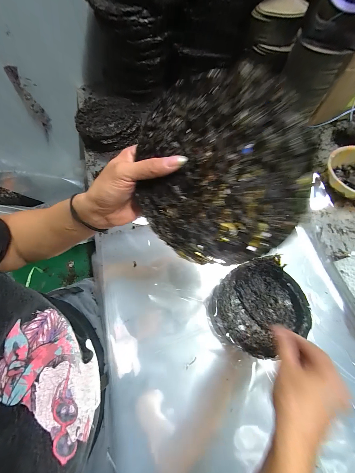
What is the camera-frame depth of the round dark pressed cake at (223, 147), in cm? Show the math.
Edges: (237, 62), (237, 264)
Actual span across the line of sight ≈ 22.8 cm
Span in pixels = 264 − 62 = 202 px
Focal length ≈ 190 px
Distance = focal length × actual span / span in pixels = 190 × 22.8 / 202 = 21.4 cm
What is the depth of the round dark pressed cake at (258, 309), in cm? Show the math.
Edges: (223, 278), (274, 358)
Actual span across the line of sight ≈ 20.1 cm
Span in pixels = √((274 − 223)² + (358 − 278)²) = 95 px
Distance = focal length × actual span / span in pixels = 190 × 20.1 / 95 = 40.2 cm
